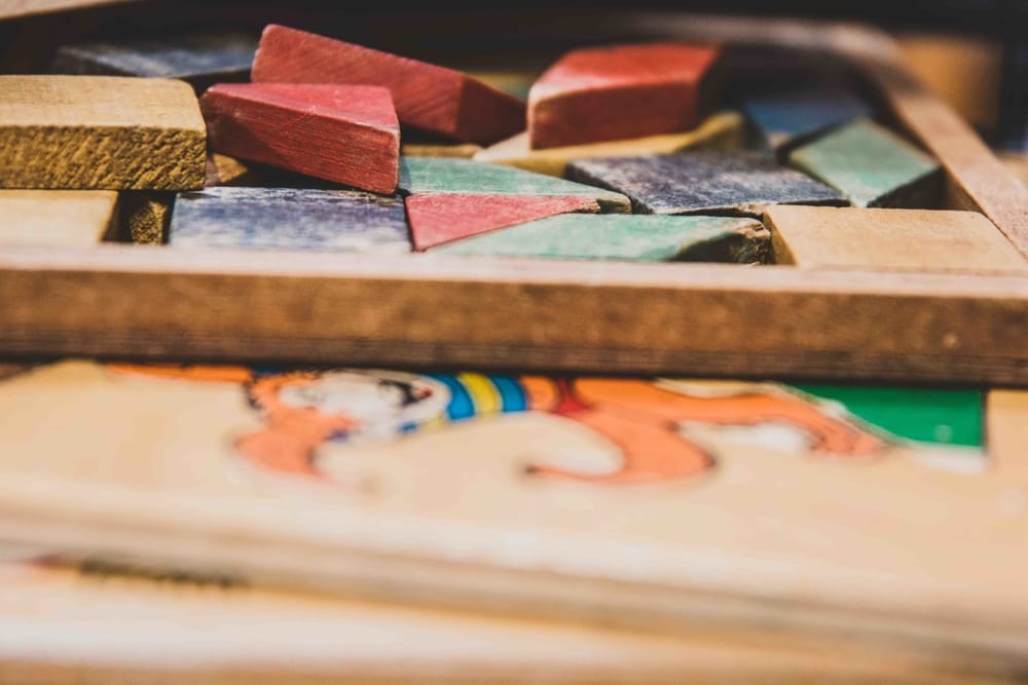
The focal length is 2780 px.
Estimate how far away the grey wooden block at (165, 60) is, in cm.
48.3
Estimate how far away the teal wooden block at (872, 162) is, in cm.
47.5
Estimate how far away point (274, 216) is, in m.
0.423
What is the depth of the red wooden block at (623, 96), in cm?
48.9
